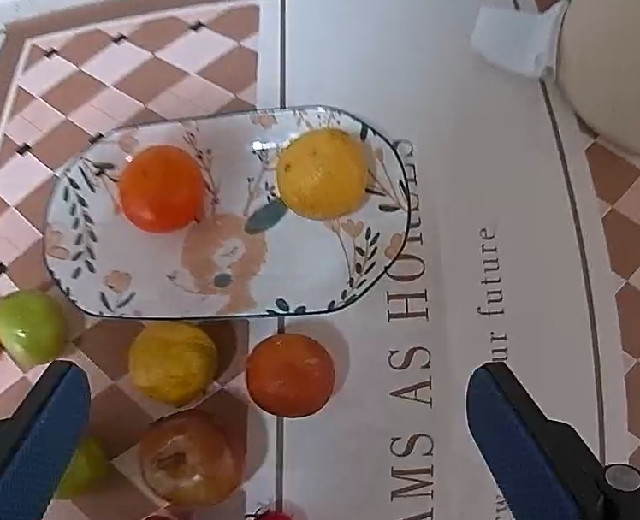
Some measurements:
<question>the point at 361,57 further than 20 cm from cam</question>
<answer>Yes.</answer>
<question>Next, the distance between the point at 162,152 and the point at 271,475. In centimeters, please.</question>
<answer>23.7</answer>
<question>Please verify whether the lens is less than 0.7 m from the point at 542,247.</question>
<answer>Yes.</answer>
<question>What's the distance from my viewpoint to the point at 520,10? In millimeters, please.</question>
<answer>439</answer>
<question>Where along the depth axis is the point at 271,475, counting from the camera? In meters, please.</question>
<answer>0.337</answer>
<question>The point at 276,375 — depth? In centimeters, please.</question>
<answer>31.0</answer>
